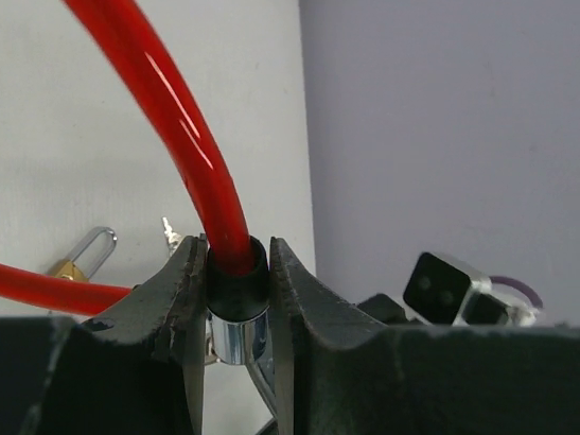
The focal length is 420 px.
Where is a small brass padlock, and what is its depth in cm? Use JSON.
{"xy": [65, 270], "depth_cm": 31.2}
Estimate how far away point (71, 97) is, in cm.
33.5
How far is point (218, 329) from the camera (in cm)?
13.5
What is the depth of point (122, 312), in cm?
8.2
